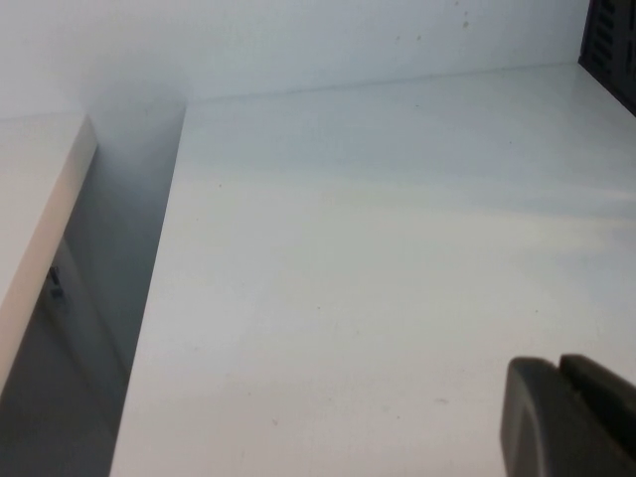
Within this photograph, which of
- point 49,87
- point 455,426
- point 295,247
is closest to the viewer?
point 455,426

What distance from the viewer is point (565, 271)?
356 mm

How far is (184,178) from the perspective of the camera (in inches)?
18.44

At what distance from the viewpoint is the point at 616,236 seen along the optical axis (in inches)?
14.96

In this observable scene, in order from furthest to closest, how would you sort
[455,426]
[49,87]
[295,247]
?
[49,87]
[295,247]
[455,426]

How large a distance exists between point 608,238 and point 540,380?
31.7 cm

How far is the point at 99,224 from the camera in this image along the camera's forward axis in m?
0.651

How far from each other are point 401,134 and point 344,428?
288mm

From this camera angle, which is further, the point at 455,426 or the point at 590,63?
the point at 590,63

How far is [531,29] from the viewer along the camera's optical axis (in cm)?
55.9

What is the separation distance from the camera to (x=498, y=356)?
1.015 ft

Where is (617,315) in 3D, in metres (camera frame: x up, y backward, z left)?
(-0.037, -0.327, -0.164)

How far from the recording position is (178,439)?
28.3 cm

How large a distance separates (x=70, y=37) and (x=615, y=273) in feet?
1.536

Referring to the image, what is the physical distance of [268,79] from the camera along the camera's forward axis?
56.6 centimetres

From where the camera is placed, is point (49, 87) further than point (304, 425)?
Yes

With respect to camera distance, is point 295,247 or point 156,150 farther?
point 156,150

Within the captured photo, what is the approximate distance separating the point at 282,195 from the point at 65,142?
0.728 ft

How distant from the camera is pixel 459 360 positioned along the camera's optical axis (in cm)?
30.9

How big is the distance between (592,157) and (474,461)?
28.3 cm

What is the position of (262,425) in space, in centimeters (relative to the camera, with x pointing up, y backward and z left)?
(-8.5, -28.6, 2.4)

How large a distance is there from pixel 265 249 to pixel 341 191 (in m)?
0.082

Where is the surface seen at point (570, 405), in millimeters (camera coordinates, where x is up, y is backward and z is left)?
(-24, -90, -38)
